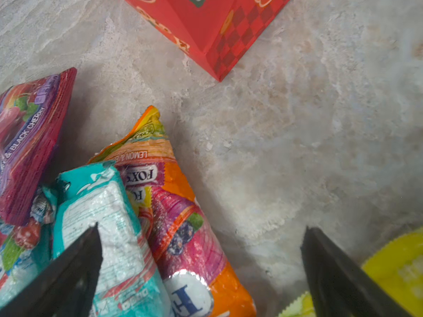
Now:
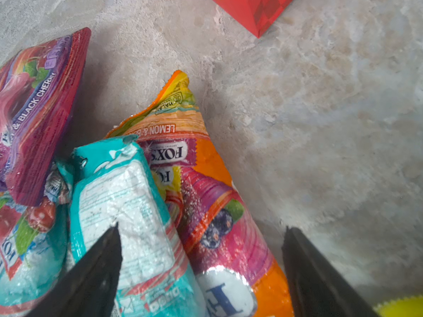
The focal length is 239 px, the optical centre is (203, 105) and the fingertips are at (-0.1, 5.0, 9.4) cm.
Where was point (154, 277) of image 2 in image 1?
[126, 280]
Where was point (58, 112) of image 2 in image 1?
[46, 141]
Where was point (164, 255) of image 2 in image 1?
[135, 261]
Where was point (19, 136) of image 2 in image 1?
[10, 164]
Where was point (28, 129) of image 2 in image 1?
[19, 157]
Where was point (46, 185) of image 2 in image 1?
[32, 207]
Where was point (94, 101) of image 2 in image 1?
[77, 131]
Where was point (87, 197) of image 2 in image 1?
[70, 216]
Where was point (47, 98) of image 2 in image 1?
[37, 130]
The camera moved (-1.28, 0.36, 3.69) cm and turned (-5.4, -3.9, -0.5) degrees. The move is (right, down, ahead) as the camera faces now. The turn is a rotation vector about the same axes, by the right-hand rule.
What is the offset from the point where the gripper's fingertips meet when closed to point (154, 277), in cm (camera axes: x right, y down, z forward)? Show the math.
Match in image 1: (126, 280)
Lens distortion: small
Without the rotation = (126, 280) rotated by (5.4, 3.9, 0.5) degrees = (146, 244)
Disparity in y = 244 - 277 = -33 px
Pixels from centre = 244 - 105 = 139 px
Depth = (focal length * move down - pixels from centre * move ahead) / disparity = (239 * 0.36 - 139 * 3.69) / (-33) = (86.04 - 512.91) / (-33) = -426.87 / (-33) = 12.9 cm
Right of the camera ~ -2.6 cm
Down from the camera ~ 8.7 cm
From the fingertips = (right, down, depth) - fingertips = (-2.6, 8.7, 12.9) - (-0.1, 5.0, 9.4) = (-2.5, 3.7, 3.5) cm
Is that point where the fingertips would close? no
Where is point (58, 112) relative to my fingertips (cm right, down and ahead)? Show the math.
Match in image 1: (46, 141)
Lens distortion: small
Without the rotation = (46, 141) rotated by (5.4, 3.9, 0.5) degrees = (69, 116)
Disparity in x = 69 - 58 = 11 px
Pixels from centre = 69 - 203 = -134 px
Depth = (focal length * move right - pixels from centre * move ahead) / disparity = (239 * (-1.28) - (-134) * 3.69) / 11 = (-305.92 - (-494.46)) / 11 = 188.54 / 11 = 17.1 cm
Right of the camera = (x - centre x) * depth / focal length = (58 - 203) * 17.1 / 239 = -10.4 cm
Down from the camera = (y - centre y) * depth / focal length = (112 - 105) * 17.1 / 239 = 0.5 cm
From the fingertips = (right, down, depth) - fingertips = (-10.4, 0.5, 17.1) - (-0.1, 5.0, 9.4) = (-10.3, -4.5, 7.7) cm
Is that point where the fingertips would close? no
